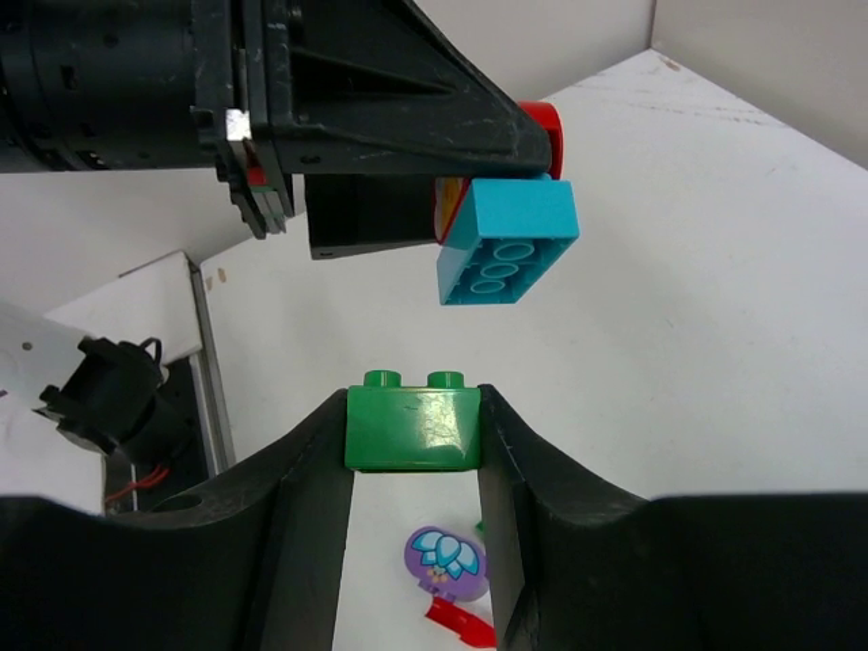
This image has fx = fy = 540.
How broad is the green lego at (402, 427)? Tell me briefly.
Somewhere near 1.9 cm.
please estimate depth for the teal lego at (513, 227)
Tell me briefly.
16.0 cm.
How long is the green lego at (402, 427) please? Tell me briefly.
Somewhere around 3.1 cm.
